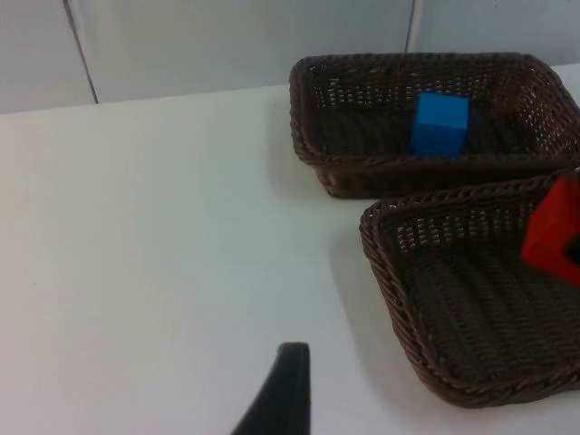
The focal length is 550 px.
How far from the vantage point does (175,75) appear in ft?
2.242

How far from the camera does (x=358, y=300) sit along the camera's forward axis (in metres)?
0.492

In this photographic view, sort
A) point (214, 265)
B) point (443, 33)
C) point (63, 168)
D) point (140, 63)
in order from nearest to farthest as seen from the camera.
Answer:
point (214, 265) < point (63, 168) < point (140, 63) < point (443, 33)

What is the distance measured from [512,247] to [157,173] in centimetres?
37.0

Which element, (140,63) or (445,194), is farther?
(140,63)

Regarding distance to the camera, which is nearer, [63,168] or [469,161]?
[469,161]

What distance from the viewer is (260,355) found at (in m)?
0.454

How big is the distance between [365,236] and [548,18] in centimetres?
47.9

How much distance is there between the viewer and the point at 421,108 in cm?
56.8

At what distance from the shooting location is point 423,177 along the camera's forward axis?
532mm

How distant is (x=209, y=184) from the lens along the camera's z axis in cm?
59.5

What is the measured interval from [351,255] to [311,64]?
234mm

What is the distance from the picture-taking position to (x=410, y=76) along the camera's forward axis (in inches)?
25.20

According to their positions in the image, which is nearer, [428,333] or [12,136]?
[428,333]

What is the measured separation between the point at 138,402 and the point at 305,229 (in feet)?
0.730

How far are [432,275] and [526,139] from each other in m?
0.229

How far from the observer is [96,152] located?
629 millimetres

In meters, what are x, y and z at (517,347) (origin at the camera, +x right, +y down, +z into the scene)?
(0.177, 0.095, 0.445)

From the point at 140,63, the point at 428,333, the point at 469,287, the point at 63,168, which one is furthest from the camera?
the point at 140,63

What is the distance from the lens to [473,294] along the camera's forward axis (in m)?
0.480

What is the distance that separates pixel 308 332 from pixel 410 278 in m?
0.103

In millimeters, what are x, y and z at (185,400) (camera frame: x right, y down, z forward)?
(-83, 132, 428)

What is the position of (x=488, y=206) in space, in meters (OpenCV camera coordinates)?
(0.175, -0.020, 0.500)
